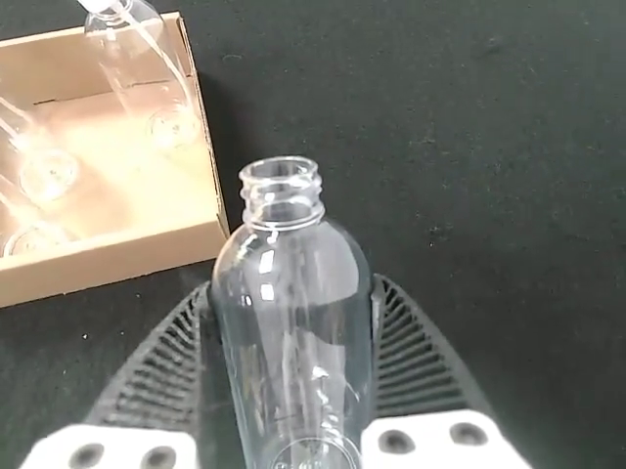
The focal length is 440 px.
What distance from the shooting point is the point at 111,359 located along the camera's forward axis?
0.248 metres

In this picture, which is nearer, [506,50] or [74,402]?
[74,402]

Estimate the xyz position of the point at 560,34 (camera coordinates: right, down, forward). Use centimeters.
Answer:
(19.0, -14.7, 33.3)

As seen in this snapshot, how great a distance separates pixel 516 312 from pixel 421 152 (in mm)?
116

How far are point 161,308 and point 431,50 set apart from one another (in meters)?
0.262

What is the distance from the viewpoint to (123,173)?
298 mm

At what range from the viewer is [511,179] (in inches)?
11.26

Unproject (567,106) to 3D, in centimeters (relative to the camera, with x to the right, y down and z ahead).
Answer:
(17.9, -8.5, 30.7)

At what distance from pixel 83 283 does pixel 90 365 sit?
46 millimetres

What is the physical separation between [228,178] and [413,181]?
0.397 ft

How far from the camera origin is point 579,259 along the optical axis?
0.866 feet

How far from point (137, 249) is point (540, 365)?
0.741ft

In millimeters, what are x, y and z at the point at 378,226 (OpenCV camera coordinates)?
(44, -3, 276)

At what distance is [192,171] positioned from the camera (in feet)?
0.976

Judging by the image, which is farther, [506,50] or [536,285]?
[506,50]

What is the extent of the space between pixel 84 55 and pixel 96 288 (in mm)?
160

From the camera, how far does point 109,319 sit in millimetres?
257

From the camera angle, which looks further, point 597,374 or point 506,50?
point 506,50

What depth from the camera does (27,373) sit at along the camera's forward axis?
0.246m

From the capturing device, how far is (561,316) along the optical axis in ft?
0.825

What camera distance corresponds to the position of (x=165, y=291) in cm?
26.3
